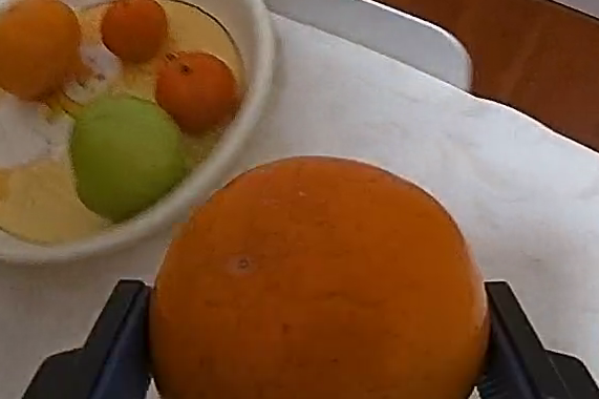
Question: To centre the small green fruit @ 128,148 in the frame, would a left or right pan of the camera help?
Answer: left

Question: For a grab at the centre of this view, which way would the grab be too far relative to the small green fruit @ 128,148, right or left?
Answer: right

